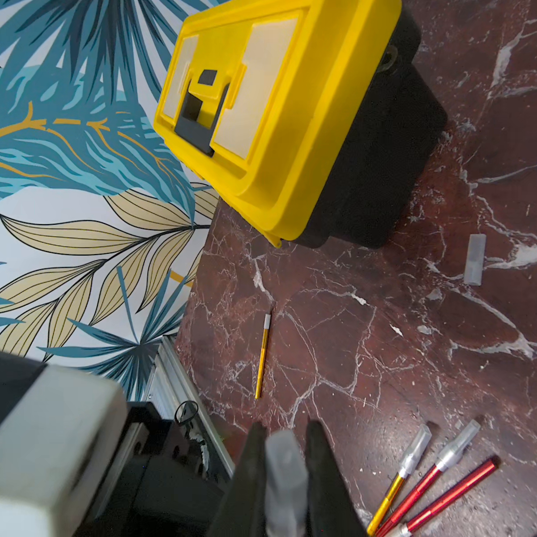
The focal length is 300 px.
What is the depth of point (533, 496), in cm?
20.9
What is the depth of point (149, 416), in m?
0.159
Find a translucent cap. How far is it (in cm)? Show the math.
Location: (416, 448)
Edges: (401, 477), (427, 425)
Size in the image = √((427 - 401)² + (477 - 425)²) = 58 px
Actual size ≈ 5.1 cm
Depth = focal length · actual size / size in the image = 300 · 5.1 / 58 = 26.4 cm
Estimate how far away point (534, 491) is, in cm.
20.9
